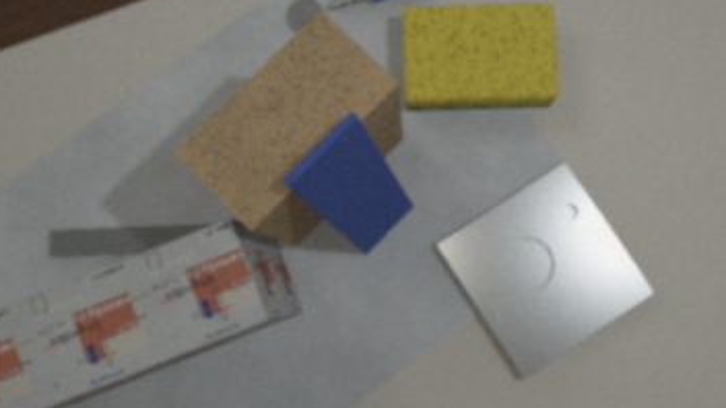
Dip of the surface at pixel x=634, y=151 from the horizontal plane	0°
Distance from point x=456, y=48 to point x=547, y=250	14.4 cm
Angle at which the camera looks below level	82°
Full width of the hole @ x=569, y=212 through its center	1.2 cm
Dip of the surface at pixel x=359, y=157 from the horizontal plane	76°
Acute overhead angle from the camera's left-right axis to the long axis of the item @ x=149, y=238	2°
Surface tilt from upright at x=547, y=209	90°
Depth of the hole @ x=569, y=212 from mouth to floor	0.5 cm
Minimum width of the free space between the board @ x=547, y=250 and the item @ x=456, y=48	4.0 cm
